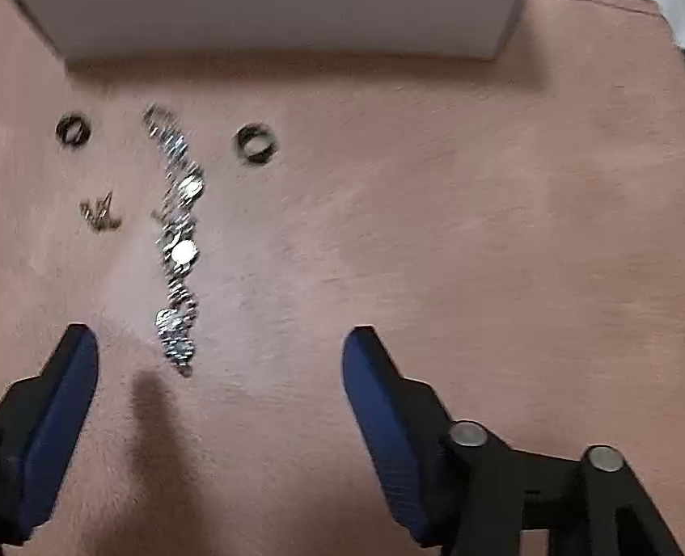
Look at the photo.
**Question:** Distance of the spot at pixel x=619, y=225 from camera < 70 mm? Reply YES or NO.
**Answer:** NO

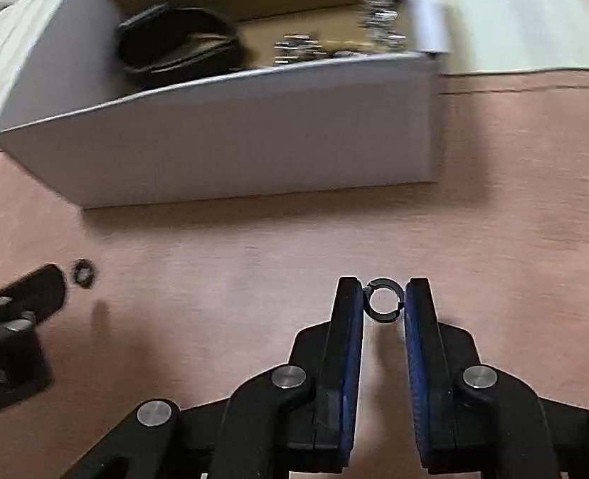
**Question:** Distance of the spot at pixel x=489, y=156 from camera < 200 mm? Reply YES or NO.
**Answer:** YES

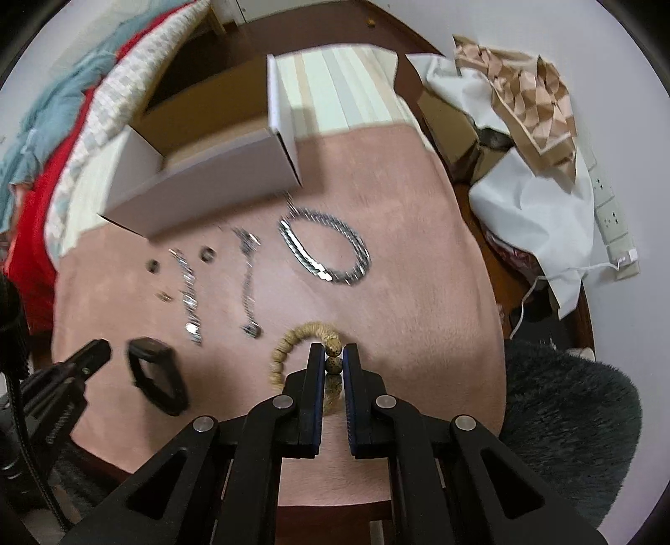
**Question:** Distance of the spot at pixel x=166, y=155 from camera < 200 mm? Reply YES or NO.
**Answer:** NO

